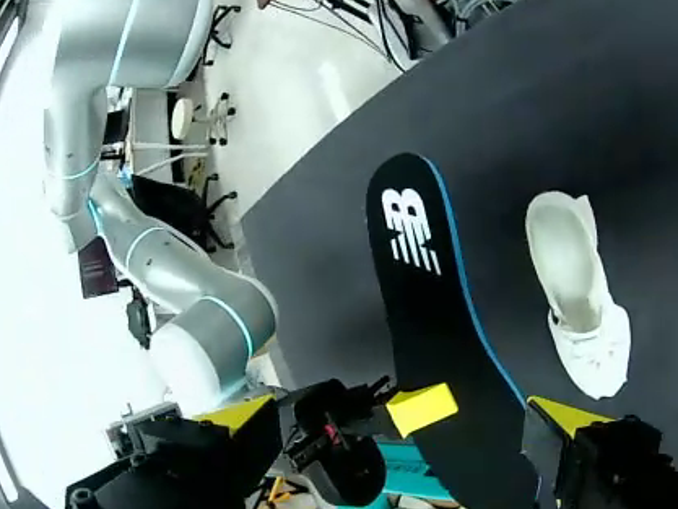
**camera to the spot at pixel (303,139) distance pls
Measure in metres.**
Approximately 1.936 m

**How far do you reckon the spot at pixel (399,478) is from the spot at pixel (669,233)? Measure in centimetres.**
Approximately 59.2 cm

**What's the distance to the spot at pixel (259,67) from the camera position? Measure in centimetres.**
Approximately 223.7 cm

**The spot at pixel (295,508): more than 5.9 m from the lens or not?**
No

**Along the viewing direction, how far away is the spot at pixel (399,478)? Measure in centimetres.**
Approximately 51.7 cm

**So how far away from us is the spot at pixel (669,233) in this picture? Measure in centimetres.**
Approximately 28.7 cm

